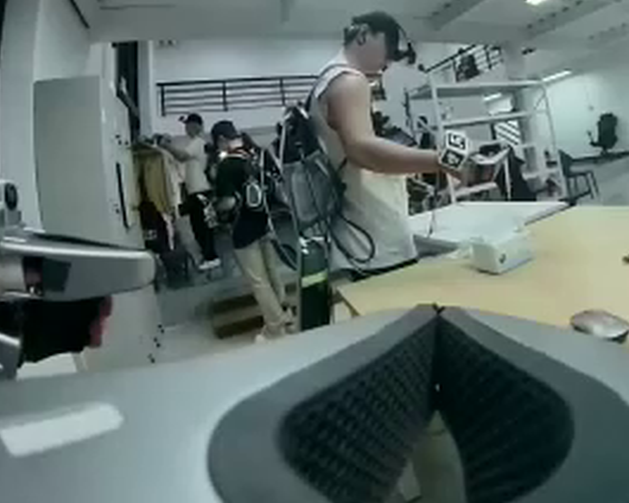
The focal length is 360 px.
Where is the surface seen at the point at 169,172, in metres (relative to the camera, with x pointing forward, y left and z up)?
(3.842, 1.534, 0.752)

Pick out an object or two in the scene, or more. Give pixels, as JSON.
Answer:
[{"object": "small mouse", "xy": [601, 323]}]

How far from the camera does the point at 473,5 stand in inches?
114.14

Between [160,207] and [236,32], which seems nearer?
[236,32]

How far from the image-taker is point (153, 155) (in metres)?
3.680

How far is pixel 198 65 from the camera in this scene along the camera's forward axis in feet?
15.097

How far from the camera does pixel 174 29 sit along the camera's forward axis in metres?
3.150

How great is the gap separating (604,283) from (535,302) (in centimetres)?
14.6

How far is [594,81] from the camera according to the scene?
3782 mm

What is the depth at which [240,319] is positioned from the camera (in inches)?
129.00

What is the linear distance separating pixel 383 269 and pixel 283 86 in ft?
13.892

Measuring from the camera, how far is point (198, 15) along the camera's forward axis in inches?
124.29

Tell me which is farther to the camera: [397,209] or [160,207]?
[160,207]

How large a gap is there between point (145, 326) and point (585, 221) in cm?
257.3

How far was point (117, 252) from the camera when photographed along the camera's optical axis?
25.7 cm

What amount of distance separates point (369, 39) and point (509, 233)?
0.785m

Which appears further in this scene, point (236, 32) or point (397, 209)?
point (236, 32)

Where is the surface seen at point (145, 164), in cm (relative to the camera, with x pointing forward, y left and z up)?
(364.5, 171.4, 76.9)
